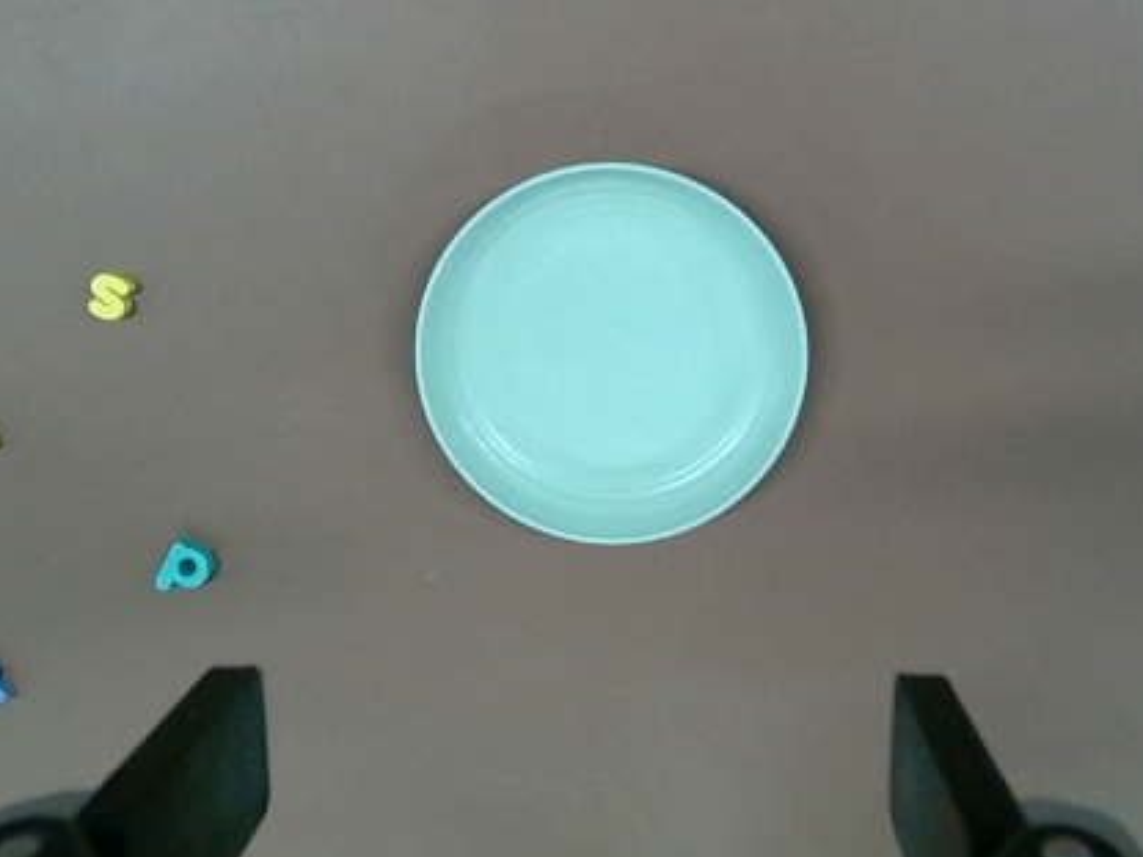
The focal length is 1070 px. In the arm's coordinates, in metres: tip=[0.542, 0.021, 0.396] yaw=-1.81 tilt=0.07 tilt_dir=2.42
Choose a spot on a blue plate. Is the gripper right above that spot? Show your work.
Blue plate: pixel (612, 321)
Spot straight below the gripper: (655, 290)
Error right in the image ~ -0.023 m
Error up in the image ~ -0.016 m
Image right, in the arm's axes = (cos(yaw), sin(yaw)) = (cos(-1.81), sin(-1.81)) = (-0.237, -0.972)
Image up, in the arm's axes = (-sin(yaw), cos(yaw)) = (0.972, -0.237)
Move = error right * image right + error up * image up = -0.023 * (-0.237, -0.972) + (-0.016) * (0.972, -0.237) = (-0.010, 0.026) m
Goal = tip + move = (0.542, 0.021) + (-0.010, 0.026) = (0.532, 0.047) m
Length of the move = sqrt((-0.010)**2 + 0.026**2) = 0.028 m
Lined up (within 0.02 m)? 0.028 >= 0.02, so no
